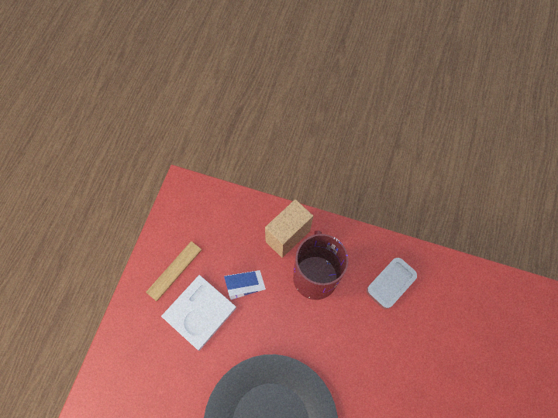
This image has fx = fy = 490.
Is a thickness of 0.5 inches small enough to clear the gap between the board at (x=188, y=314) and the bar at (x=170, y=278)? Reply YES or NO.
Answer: YES
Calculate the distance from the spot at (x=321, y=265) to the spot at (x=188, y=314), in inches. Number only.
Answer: 10.9
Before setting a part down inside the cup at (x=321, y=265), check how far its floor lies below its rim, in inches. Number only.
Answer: 5.5
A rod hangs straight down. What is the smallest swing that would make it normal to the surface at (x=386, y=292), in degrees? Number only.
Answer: 0
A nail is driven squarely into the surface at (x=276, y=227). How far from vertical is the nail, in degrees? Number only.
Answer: 0
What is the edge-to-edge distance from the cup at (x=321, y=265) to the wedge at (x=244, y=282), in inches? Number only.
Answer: 2.3
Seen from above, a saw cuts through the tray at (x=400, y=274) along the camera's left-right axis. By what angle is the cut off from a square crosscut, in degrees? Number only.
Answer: 43
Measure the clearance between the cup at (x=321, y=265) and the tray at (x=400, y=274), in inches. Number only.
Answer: 2.3
